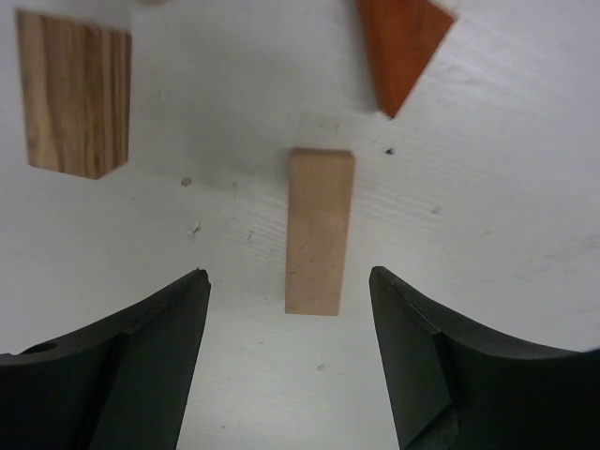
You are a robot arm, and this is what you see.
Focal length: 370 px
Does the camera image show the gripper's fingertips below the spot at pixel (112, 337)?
No.
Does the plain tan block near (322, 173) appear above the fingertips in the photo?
Yes.
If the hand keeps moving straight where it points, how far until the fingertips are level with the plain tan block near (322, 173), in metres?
It's 0.048 m.
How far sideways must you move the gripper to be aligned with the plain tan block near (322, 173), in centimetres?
Estimate: 1.5 cm to the right.
